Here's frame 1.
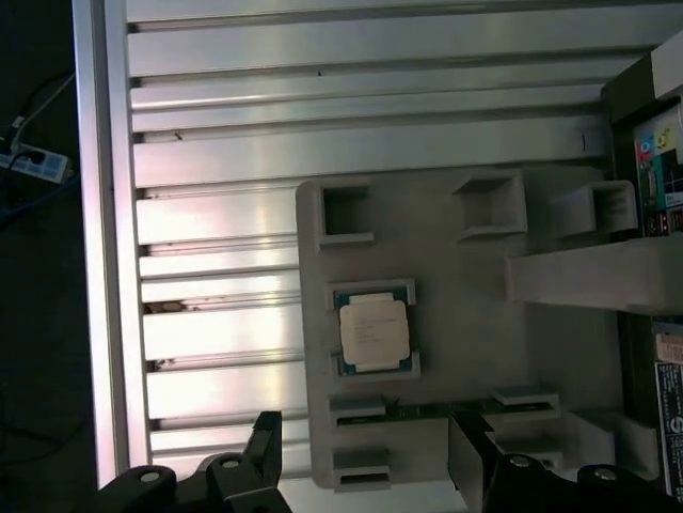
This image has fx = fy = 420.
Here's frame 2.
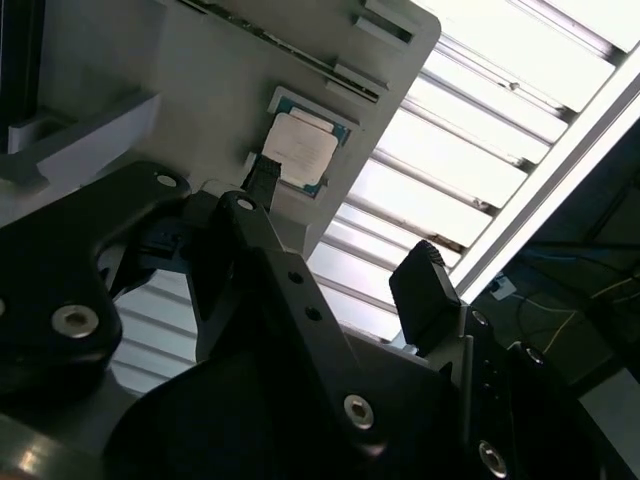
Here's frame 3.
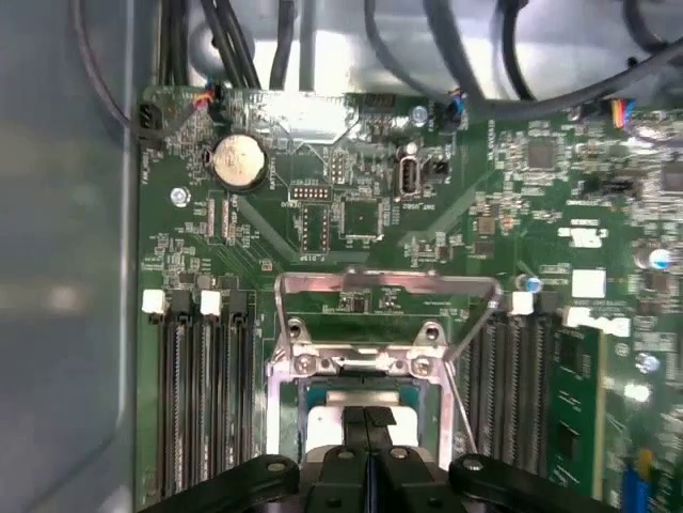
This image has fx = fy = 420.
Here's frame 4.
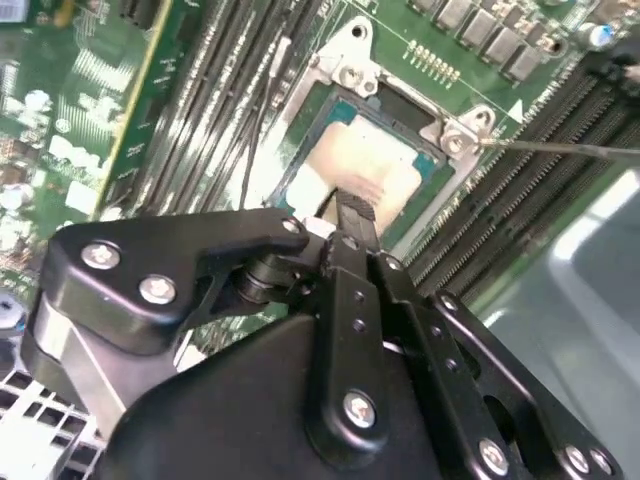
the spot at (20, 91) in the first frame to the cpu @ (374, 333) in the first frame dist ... 1.29 m
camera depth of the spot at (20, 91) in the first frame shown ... 1.10 m
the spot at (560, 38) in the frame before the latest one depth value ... 0.19 m
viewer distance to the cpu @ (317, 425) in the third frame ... 0.16 m
